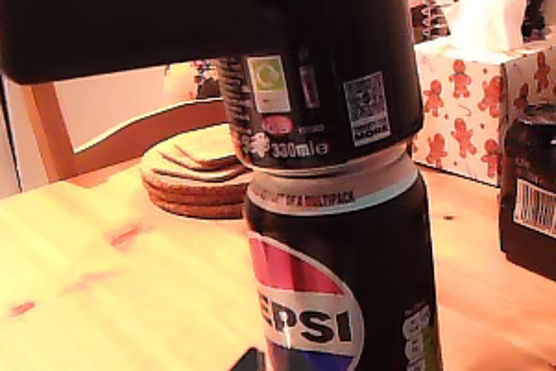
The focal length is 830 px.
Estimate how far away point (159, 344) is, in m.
0.613
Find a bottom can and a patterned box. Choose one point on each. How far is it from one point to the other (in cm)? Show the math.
Bottom can: pixel (342, 257), depth ≈ 27.1 cm
Patterned box: pixel (473, 91), depth ≈ 78.8 cm
Offset across the image ≈ 21.3 cm
Depth offset = 78.8 - 27.1 = 51.7 cm
Distance = √(offset across the image² + depth offset²) = √(21.3² + 51.7²) = 55.9 cm
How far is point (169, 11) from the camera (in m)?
0.241
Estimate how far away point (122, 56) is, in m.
0.252
